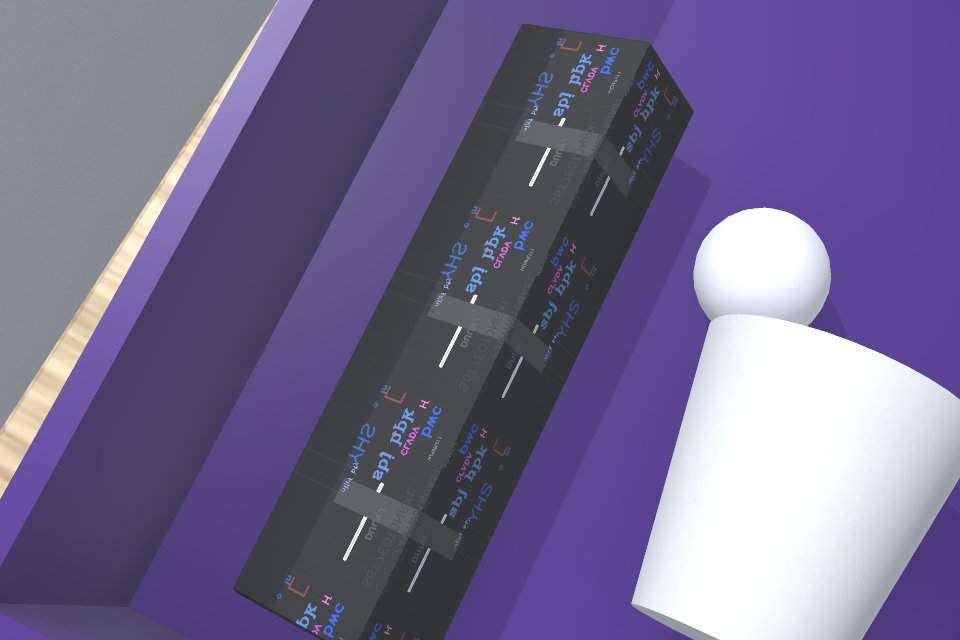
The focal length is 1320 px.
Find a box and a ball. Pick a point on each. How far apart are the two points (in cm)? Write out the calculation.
Box: at (470, 342), depth ≈ 35.6 cm
Ball: at (762, 267), depth ≈ 37.1 cm
Gap in the image plane ≈ 8.5 cm
Depth gap = 37.1 - 35.6 = 1.5 cm
Distance = √(gap in the image plane² + depth gap²) = √(8.5² + 1.5²) = 8.6 cm
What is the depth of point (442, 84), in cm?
42.5
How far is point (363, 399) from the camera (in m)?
0.366
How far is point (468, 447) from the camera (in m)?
0.350
